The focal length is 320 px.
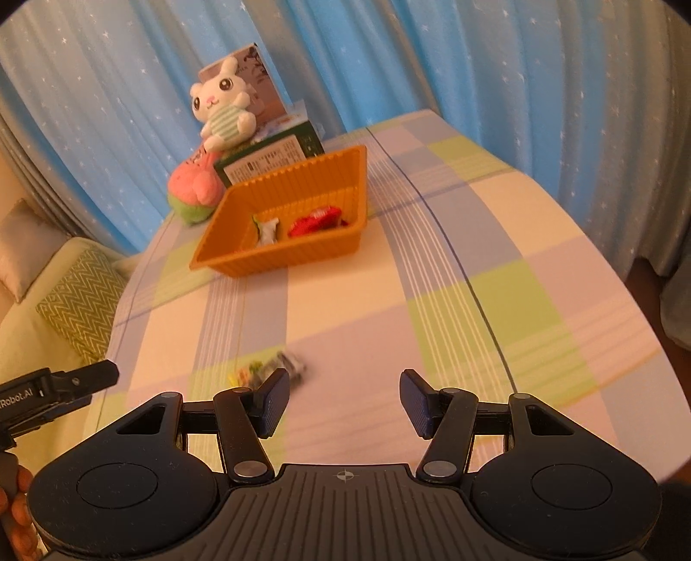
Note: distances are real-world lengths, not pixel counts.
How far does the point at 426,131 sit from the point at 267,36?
17.93 inches

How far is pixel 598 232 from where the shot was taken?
36.60 inches

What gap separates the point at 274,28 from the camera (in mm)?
548

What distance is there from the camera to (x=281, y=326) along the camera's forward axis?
1.295 ft

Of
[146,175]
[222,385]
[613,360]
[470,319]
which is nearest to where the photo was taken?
[613,360]

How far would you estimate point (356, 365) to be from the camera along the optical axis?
12.74 inches

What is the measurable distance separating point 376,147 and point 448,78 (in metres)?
0.333

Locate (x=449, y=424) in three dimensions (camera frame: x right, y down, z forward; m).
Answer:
(0.026, 0.032, 0.075)

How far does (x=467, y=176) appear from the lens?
45.8 centimetres

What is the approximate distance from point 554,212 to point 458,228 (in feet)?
0.455

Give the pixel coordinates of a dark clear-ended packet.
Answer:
[293, 362]

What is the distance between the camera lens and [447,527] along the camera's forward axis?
4.1 centimetres

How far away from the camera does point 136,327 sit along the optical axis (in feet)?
1.689

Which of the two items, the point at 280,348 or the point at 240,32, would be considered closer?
the point at 280,348

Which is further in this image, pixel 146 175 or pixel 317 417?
pixel 146 175

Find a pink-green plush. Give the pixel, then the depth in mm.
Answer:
(192, 190), 616 mm

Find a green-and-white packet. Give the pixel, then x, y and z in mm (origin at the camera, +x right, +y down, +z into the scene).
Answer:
(268, 229), at (-123, -110, 497)

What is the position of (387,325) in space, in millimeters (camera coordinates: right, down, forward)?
(44, 28, 342)

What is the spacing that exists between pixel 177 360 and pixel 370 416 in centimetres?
30.3

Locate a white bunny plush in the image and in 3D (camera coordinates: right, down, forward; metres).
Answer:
(223, 115), at (-0.233, -0.348, 0.509)

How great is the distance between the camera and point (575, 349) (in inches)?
9.55

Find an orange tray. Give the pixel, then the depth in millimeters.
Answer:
[277,259], 441 millimeters

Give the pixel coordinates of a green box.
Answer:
(268, 162)
